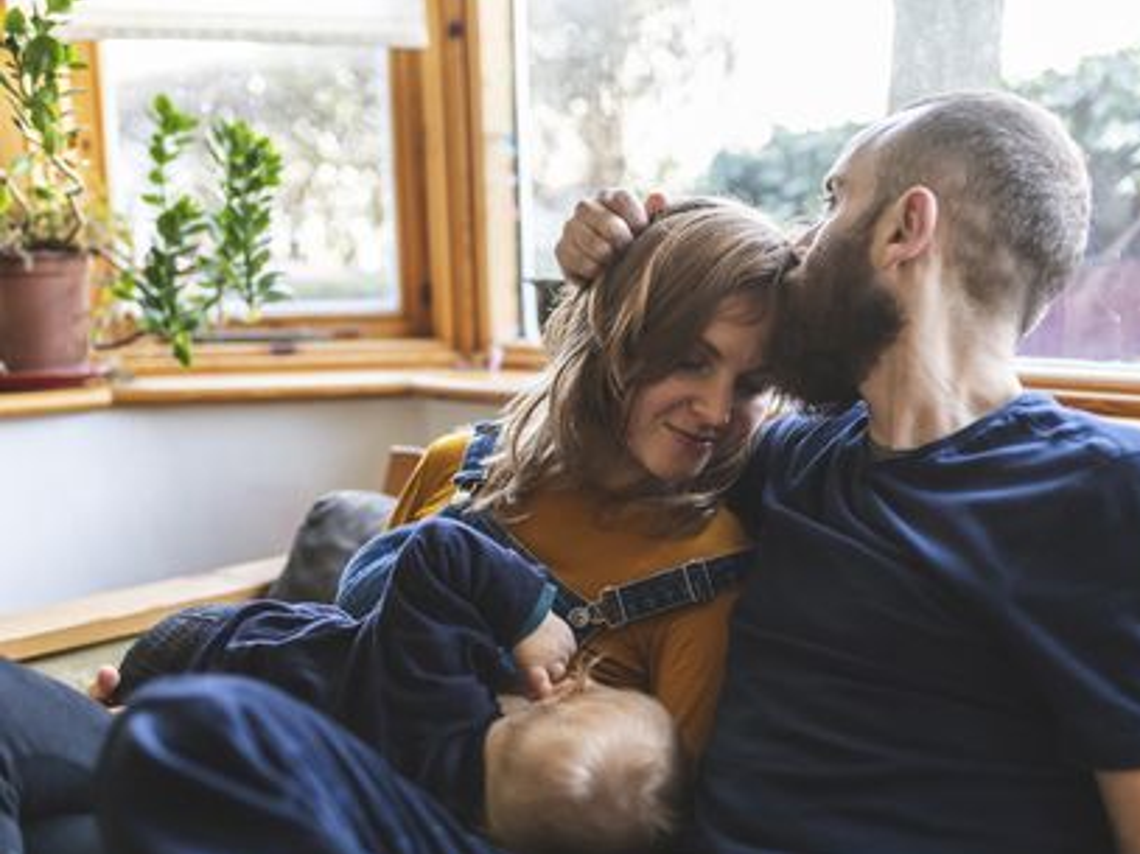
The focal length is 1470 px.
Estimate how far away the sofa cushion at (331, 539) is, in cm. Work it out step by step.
Edges: (368, 490), (286, 601)
True span ≈ 20.5 cm
Span in pixels = √((368 - 286)² + (601 - 490)²) = 138 px
Depth = focal length × true span / span in pixels = 1470 × 20.5 / 138 = 218.4 cm
